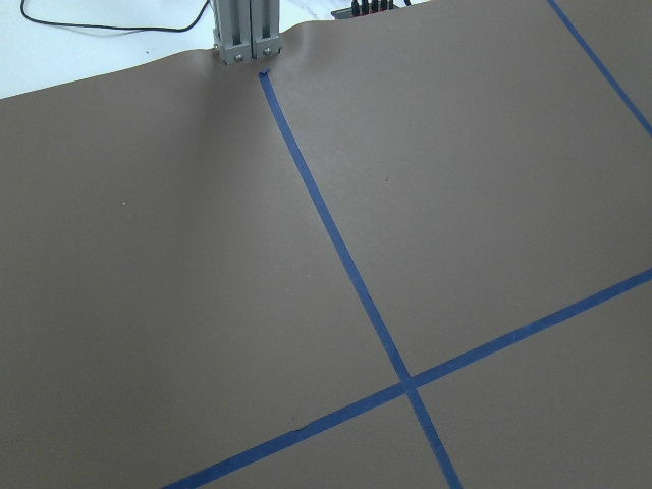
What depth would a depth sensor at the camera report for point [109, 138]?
From the lens, point [109, 138] is about 46.0 cm away.
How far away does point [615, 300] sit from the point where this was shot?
From the lens, point [615, 300] is about 44.9 cm away.
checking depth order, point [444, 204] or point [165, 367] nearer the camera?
Comparing point [444, 204] and point [165, 367], the smaller distance from the camera belongs to point [165, 367].
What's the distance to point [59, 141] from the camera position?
Looking through the camera, point [59, 141] is about 45.2 cm away.
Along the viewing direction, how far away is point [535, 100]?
Looking through the camera, point [535, 100] is about 53.8 cm away.
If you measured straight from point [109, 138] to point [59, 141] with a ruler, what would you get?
The distance of point [109, 138] from point [59, 141] is about 4.6 cm.
